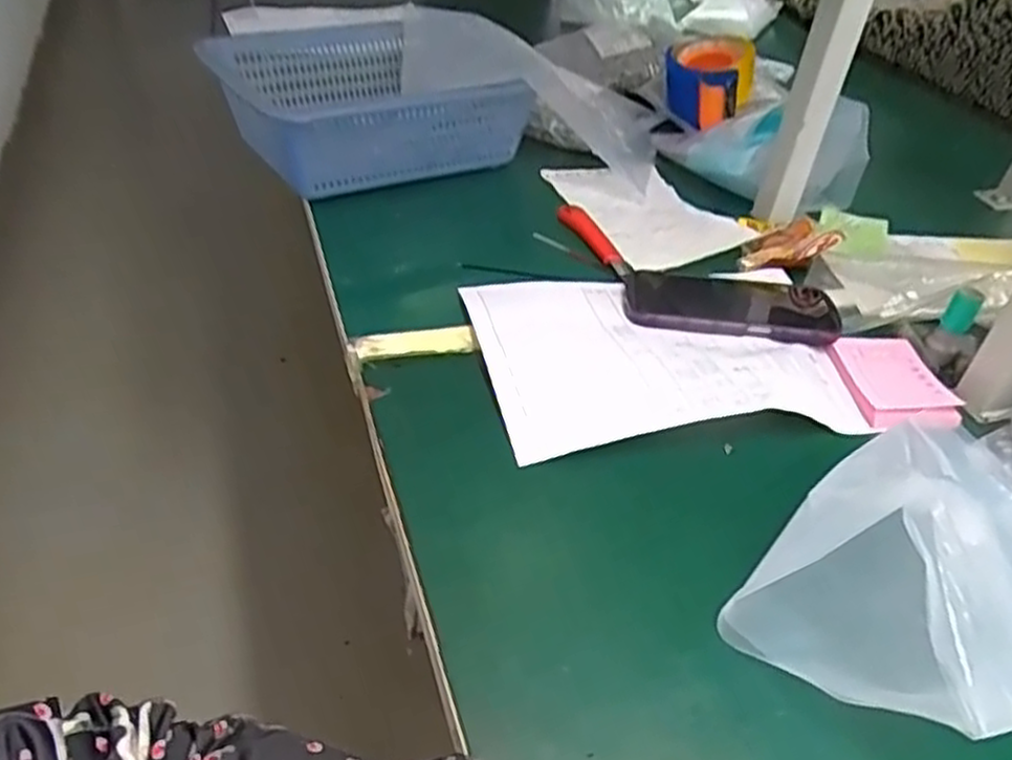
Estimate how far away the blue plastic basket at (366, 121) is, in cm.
79.0
